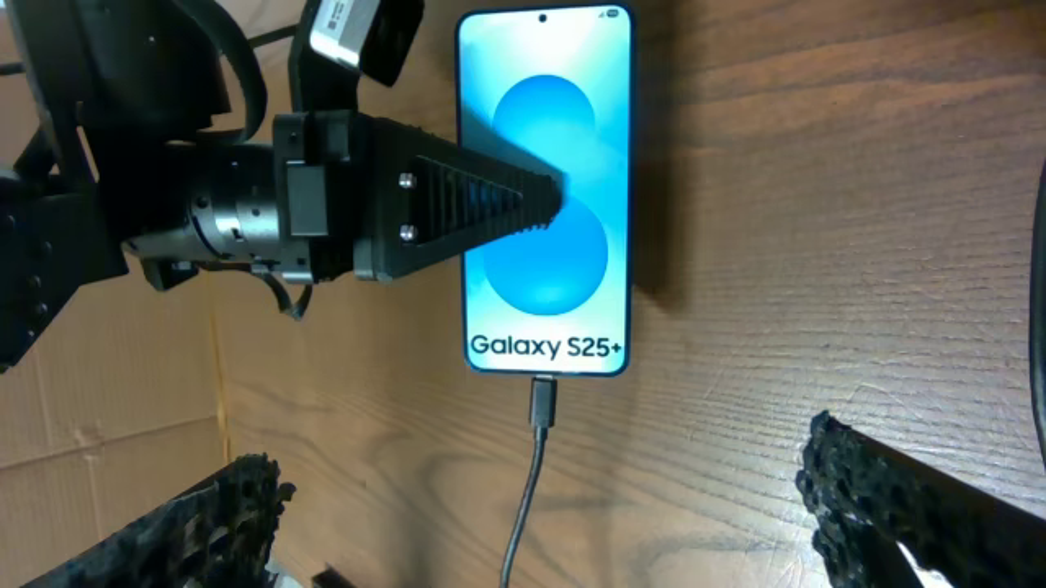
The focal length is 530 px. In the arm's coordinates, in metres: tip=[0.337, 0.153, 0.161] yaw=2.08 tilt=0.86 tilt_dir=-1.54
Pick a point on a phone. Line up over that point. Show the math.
Phone: pixel (546, 57)
Going straight down, the gripper lands at: (823, 359)
Gap right in the image ≈ -0.086 m
Gap up in the image ≈ 0.121 m
Image right, in the arm's axes = (cos(yaw), sin(yaw)) = (cos(2.08), sin(2.08)) = (-0.487, 0.873)
Image up, in the arm's axes = (-sin(yaw), cos(yaw)) = (-0.873, -0.487)
Move = gap right × image right + gap up × image up = -0.086 × (-0.487, 0.873) + 0.121 × (-0.873, -0.487) = (-0.064, -0.134) m
Target = tip + move = (0.337, 0.153) + (-0.064, -0.134) = (0.273, 0.019) m
Distance to move = √((-0.064)² + (-0.134)²) = 0.148 m
Lined up to begin with (within 0.02 m)? 0.148 ≥ 0.02, so no
